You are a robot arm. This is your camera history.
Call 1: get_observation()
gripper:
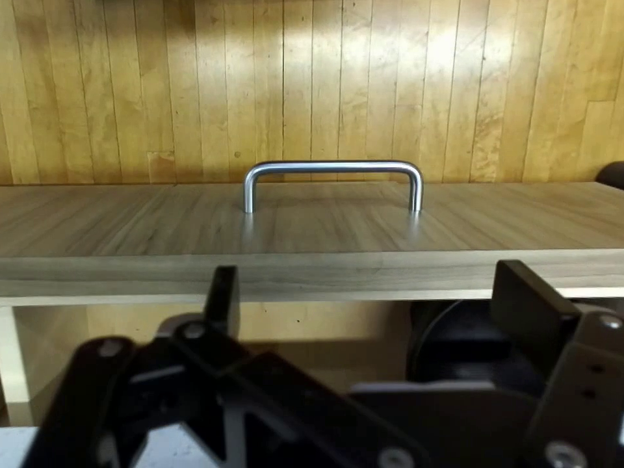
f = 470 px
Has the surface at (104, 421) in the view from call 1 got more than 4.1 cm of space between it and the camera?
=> Yes.
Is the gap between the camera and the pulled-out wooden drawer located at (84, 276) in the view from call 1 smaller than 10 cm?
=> No.
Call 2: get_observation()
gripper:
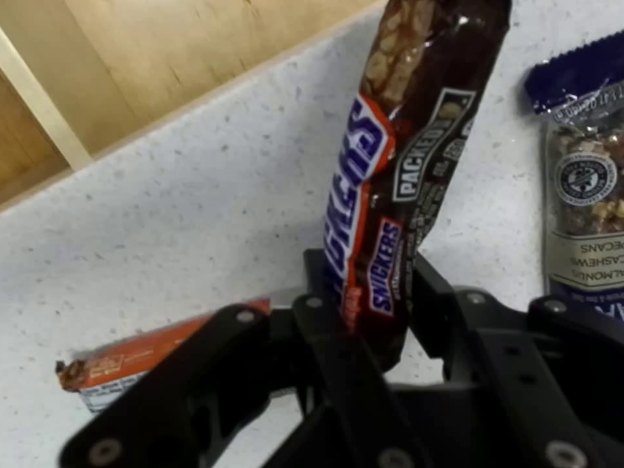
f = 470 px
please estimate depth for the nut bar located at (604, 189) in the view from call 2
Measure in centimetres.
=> 17.5
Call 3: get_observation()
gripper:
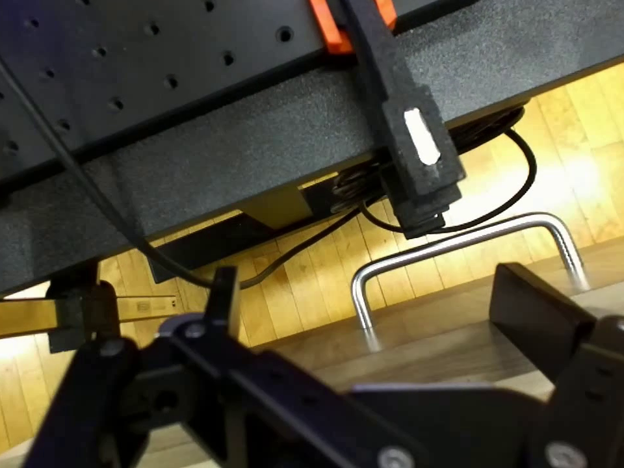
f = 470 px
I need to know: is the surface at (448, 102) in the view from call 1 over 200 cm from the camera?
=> No.
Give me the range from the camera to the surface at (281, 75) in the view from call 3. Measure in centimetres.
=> 19.7
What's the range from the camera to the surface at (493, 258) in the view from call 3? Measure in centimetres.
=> 94.4
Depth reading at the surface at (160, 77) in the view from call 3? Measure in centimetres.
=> 19.4
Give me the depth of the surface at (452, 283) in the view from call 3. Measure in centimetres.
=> 94.6
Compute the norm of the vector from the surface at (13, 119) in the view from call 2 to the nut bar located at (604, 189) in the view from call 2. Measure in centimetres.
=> 112.8
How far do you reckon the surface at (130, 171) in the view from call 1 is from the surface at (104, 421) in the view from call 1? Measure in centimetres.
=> 97.4
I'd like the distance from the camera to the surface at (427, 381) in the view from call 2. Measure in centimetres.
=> 23.5
